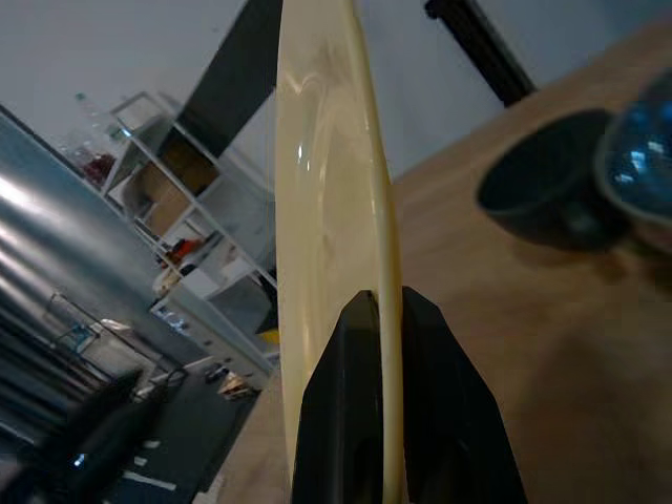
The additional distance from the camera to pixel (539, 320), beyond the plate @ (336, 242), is 0.093 m.
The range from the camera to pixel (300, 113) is 0.188 m.
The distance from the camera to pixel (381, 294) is 0.072 m.
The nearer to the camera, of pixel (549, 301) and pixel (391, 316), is pixel (391, 316).
